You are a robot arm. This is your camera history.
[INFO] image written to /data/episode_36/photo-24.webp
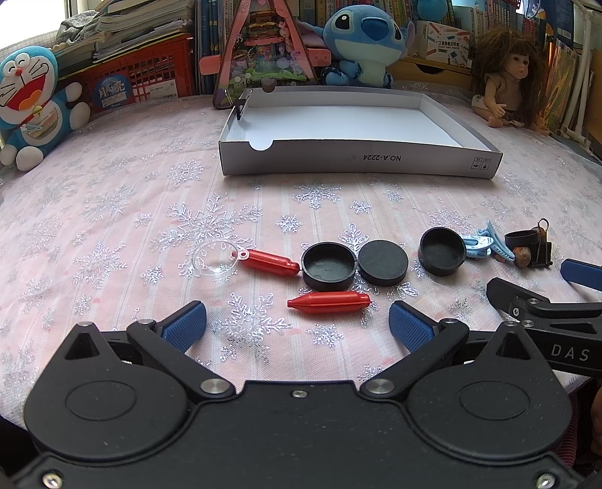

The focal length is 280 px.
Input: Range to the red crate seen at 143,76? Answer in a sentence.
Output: The photo places the red crate seen at 143,76 at a depth of 0.430 meters.
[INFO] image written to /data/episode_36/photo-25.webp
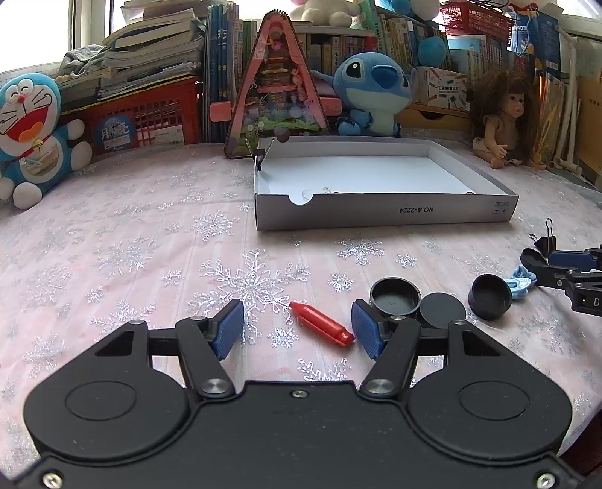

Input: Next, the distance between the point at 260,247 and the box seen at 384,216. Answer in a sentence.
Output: A string stretched from the point at 260,247 to the box seen at 384,216 would measure 0.113 meters.
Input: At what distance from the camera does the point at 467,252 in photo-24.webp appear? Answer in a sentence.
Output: The point at 467,252 in photo-24.webp lies at roughly 0.175 meters from the camera.
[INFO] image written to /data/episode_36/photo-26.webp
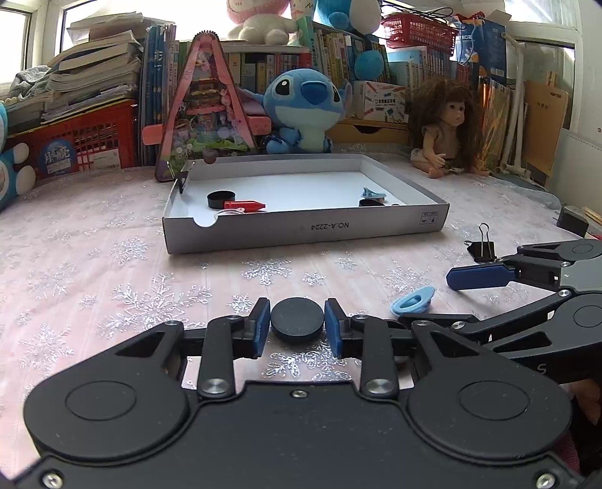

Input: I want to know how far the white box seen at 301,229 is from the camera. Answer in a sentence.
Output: The white box seen at 301,229 sits 0.248 meters from the camera.
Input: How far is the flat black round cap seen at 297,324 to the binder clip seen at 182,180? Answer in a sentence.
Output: As the crow flies, the flat black round cap seen at 297,324 to the binder clip seen at 182,180 is 0.252 meters.
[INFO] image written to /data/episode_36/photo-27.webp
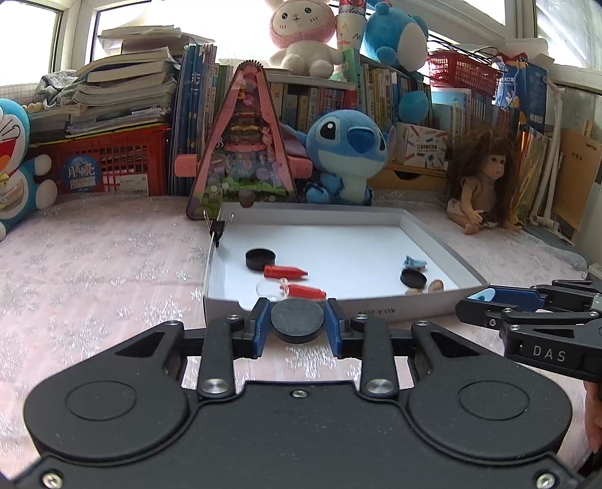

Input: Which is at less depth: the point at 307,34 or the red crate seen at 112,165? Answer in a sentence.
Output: Of the point at 307,34 and the red crate seen at 112,165, the one in front from the camera's view is the red crate seen at 112,165.
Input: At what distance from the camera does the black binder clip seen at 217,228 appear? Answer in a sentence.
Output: The black binder clip seen at 217,228 sits 0.315 meters from the camera.
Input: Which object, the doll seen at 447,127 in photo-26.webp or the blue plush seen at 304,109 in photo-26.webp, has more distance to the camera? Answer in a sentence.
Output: Checking the doll seen at 447,127 in photo-26.webp against the blue plush seen at 304,109 in photo-26.webp, the farther from the camera turns out to be the doll.
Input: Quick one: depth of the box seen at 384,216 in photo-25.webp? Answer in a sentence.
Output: From the lens, the box seen at 384,216 in photo-25.webp is about 0.246 meters away.
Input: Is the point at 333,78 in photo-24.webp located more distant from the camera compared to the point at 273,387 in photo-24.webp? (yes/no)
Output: yes
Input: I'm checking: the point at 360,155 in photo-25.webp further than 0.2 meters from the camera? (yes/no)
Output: yes
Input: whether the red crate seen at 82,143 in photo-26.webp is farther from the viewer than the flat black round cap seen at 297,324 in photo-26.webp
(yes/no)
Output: yes
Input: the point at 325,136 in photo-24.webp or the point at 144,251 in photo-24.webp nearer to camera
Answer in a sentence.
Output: Between the point at 325,136 in photo-24.webp and the point at 144,251 in photo-24.webp, the one more in the foreground is the point at 144,251 in photo-24.webp.
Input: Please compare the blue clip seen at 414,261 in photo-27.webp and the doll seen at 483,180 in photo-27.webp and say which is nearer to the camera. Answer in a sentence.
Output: Measured from the camera, the closer of the blue clip seen at 414,261 in photo-27.webp and the doll seen at 483,180 in photo-27.webp is the blue clip.
